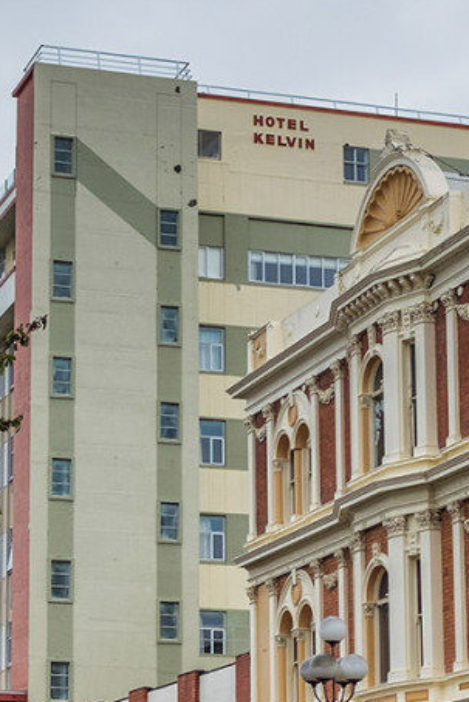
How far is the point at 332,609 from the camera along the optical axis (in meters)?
43.3

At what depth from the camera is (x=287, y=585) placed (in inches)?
1818

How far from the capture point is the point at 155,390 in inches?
2628

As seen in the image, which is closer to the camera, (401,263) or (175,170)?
(401,263)

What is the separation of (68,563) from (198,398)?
7.02 meters

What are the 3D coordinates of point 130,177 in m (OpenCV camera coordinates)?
(-3.42, -5.75, 67.04)

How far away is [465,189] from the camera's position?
3914 cm

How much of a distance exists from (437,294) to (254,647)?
40.8 ft

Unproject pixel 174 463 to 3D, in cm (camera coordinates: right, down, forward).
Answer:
(-198, 368, 6709)

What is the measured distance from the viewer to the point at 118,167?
220 feet

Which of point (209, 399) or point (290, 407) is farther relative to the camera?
point (209, 399)

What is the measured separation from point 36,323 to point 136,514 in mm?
46684

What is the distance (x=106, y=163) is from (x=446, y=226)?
29731 millimetres

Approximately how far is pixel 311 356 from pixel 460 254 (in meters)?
7.96

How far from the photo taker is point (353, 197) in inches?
2726

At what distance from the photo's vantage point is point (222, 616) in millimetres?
67933

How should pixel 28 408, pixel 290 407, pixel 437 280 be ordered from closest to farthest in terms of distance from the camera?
pixel 437 280, pixel 290 407, pixel 28 408

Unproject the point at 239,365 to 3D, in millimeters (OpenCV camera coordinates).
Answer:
(156, 492, 68611)

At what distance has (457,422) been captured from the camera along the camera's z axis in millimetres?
37807

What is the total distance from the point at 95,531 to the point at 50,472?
2406 mm

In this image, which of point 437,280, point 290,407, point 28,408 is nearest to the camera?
point 437,280

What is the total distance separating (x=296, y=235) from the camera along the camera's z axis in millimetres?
68785
